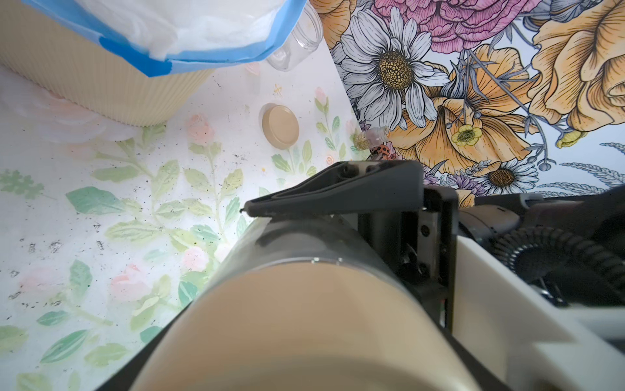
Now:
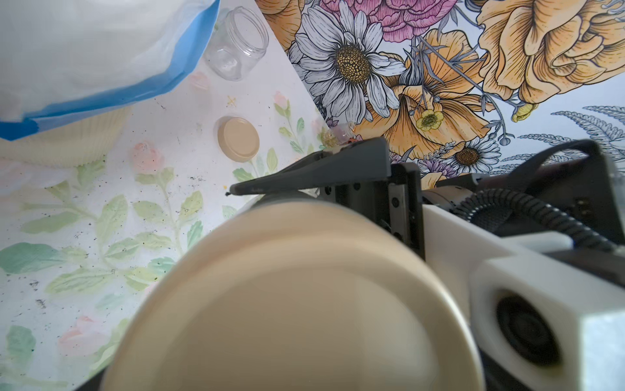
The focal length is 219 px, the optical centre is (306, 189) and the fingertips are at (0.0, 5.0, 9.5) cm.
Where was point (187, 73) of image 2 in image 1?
[275, 47]
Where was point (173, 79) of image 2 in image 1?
[266, 50]
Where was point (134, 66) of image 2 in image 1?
[250, 29]
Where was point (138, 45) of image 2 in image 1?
[265, 9]
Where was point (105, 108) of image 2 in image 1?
[216, 64]
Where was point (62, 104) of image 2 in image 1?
[190, 53]
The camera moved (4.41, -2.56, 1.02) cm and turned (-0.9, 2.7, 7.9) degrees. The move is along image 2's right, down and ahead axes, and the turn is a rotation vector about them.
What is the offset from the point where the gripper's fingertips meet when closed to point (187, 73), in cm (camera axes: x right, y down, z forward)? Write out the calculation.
Match in image 1: (275, 47)
Lens distortion: small
With the camera's turn undone = (275, 47) rotated by (0.9, -2.7, -7.9) degrees = (244, 47)
Disparity in x = 244 - 187 = 57 px
Pixels from centre = 244 - 306 = -62 px
Depth = (focal length · move right - pixels from centre · move ahead) / disparity = (219 · 4.41 - (-62) · 1.02) / 57 = (965.79 - (-63.24)) / 57 = 1029.03 / 57 = 18.1 cm
Right of the camera ≈ -9.8 cm
Down from the camera ≈ -9.0 cm
From the fingertips = (right, down, depth) - fingertips = (-9.8, -9.0, 18.1) - (0.0, 5.0, 9.5) = (-9.8, -14.0, 8.6) cm
Between the fingers? no
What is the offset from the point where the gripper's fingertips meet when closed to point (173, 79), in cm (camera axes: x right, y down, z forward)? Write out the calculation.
Match in image 1: (266, 50)
Lens distortion: small
With the camera's turn undone = (266, 50) rotated by (0.9, -2.7, -7.9) degrees = (235, 51)
Disparity in x = 235 - 173 = 62 px
Pixels from centre = 235 - 306 = -71 px
Depth = (focal length · move right - pixels from centre · move ahead) / disparity = (219 · 4.41 - (-71) · 1.02) / 62 = (965.79 - (-72.42)) / 62 = 1038.21 / 62 = 16.7 cm
Right of the camera ≈ -10.0 cm
Down from the camera ≈ -7.9 cm
From the fingertips = (right, down, depth) - fingertips = (-10.0, -7.9, 16.7) - (0.0, 5.0, 9.5) = (-10.0, -12.9, 7.2) cm
Between the fingers? no
